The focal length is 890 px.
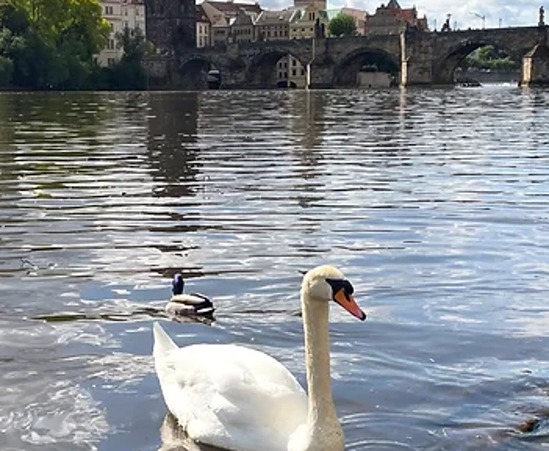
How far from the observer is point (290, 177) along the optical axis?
64.9 feet

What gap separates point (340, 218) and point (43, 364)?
7.81 meters

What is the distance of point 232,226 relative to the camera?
13.6m

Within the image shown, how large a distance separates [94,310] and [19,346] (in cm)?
128

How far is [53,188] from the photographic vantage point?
17.5m

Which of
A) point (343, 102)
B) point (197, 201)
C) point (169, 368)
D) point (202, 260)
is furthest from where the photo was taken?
point (343, 102)

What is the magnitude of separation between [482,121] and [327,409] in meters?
38.4

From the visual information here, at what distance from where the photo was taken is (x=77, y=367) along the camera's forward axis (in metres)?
7.21

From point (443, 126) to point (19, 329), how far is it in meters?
32.4

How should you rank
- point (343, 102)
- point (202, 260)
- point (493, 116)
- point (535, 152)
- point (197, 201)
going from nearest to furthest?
point (202, 260) → point (197, 201) → point (535, 152) → point (493, 116) → point (343, 102)

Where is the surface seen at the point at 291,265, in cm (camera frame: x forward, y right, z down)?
(1094, 20, 48)

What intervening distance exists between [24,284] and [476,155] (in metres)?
17.5

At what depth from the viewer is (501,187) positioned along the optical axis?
1828 cm

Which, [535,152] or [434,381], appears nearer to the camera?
[434,381]

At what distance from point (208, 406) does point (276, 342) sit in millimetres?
2261

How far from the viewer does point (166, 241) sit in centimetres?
1240

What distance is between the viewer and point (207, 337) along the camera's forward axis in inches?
319

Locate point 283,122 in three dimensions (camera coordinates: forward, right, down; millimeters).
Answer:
(42177, 437, -4862)

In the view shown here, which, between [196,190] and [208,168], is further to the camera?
[208,168]

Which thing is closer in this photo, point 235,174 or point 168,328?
point 168,328

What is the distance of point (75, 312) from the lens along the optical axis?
876cm

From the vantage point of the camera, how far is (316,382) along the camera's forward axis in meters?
5.63

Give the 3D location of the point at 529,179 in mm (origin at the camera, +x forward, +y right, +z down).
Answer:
(19498, 5462, -1004)
